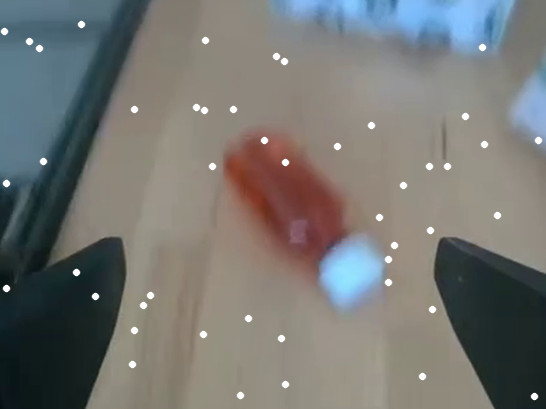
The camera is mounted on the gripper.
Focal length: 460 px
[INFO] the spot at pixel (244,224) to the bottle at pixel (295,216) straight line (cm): 3.8
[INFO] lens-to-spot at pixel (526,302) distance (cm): 8.7
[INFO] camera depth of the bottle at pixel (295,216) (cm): 24.5
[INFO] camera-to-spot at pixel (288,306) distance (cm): 24.2
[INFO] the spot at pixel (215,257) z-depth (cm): 25.9
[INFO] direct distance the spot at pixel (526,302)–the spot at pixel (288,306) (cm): 16.3
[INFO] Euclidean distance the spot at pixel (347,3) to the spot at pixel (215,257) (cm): 21.8
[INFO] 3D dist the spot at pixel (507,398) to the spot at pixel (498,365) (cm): 0.7
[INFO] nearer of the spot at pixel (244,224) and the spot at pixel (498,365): spot at pixel (498,365)
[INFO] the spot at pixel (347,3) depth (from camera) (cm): 34.1
